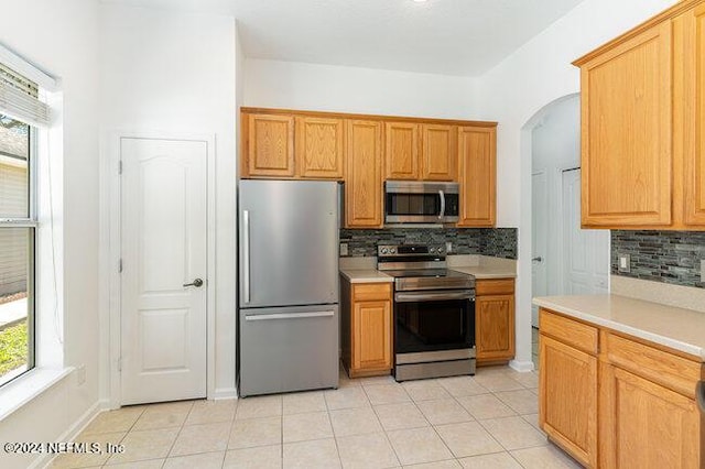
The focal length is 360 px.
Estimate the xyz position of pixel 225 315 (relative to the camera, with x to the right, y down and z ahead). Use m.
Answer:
(-1.01, 0.64, 2.86)

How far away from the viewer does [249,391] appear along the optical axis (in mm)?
2842

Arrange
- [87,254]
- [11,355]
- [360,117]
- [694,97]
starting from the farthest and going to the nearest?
[360,117]
[87,254]
[11,355]
[694,97]

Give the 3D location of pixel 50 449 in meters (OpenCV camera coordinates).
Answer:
(-1.73, 1.23, 2.06)

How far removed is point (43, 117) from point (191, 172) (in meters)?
0.90

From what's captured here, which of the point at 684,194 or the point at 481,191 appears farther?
the point at 481,191

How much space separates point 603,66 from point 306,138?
7.40 ft

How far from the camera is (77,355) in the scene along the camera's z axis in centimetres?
238

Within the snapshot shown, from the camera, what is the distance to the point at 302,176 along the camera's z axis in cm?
334

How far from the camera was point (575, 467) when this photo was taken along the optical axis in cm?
201

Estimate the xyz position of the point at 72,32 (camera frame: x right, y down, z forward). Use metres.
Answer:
(-1.81, -1.30, 2.32)

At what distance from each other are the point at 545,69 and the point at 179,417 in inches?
156

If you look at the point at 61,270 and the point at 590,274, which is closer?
the point at 61,270

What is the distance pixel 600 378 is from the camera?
1.79 meters

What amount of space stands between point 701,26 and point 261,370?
328 cm

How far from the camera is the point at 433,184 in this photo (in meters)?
3.54

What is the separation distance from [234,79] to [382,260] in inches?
85.2

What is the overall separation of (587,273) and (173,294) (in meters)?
4.10

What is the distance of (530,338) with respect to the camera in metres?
3.44

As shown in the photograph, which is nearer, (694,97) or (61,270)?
(694,97)

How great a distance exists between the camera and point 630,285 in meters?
2.29

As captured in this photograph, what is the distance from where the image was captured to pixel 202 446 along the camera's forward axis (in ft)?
7.30

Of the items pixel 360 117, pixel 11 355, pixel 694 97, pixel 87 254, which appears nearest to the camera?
pixel 694 97
